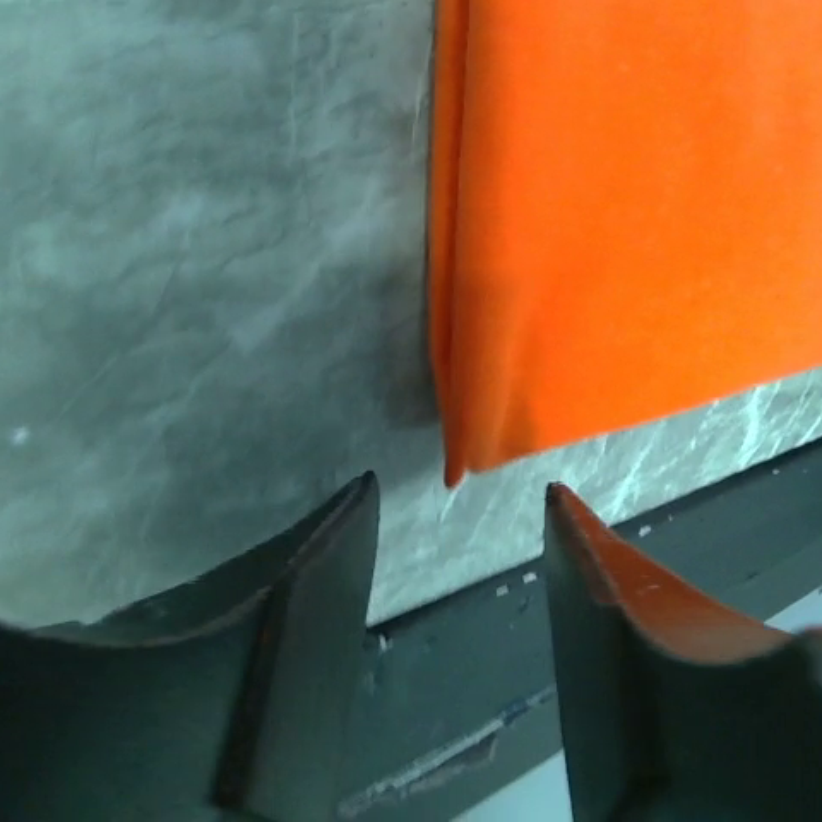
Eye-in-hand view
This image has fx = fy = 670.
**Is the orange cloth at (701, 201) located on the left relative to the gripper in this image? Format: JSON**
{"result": false}

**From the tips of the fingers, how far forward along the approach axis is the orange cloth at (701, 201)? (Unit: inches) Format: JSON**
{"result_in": 2.2}

